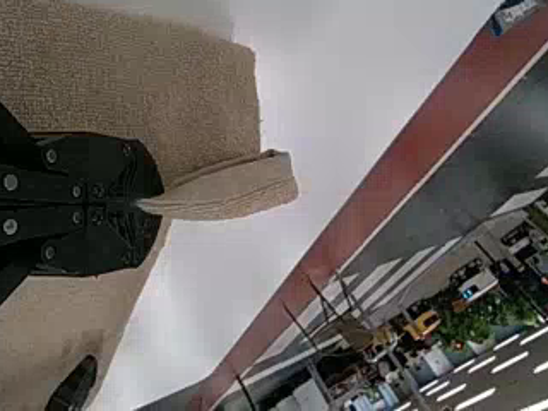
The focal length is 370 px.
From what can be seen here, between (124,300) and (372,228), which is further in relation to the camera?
(372,228)

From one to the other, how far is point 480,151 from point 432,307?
6229 millimetres

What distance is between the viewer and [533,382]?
20.475ft

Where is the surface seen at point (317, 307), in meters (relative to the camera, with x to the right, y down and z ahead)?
(0.545, 1.260, 4.570)

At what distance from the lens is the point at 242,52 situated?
0.272 metres

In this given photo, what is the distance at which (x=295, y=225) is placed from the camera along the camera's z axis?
553mm

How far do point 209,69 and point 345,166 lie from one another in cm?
27.1

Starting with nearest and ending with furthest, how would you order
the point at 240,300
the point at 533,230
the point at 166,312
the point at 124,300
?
the point at 124,300 → the point at 166,312 → the point at 240,300 → the point at 533,230

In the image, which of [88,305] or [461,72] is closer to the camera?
[88,305]

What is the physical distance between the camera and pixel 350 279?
4.352 m

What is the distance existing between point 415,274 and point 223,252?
612.7cm

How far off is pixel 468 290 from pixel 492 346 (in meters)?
2.768

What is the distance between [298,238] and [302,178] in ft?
0.545

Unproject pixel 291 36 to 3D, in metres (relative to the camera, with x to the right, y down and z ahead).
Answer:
(0.014, -0.132, 0.287)

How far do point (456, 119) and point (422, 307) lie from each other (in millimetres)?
6813

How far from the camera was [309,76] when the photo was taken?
0.329 metres

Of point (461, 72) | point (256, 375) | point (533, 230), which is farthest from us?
point (533, 230)

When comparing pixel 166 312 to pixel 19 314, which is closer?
pixel 19 314

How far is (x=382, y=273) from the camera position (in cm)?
485.7

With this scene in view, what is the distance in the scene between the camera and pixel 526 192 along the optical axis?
5851mm

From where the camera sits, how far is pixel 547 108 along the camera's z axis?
3.360 m

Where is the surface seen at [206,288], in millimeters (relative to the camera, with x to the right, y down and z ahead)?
(-102, 126, 568)

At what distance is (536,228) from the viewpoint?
740.4 cm
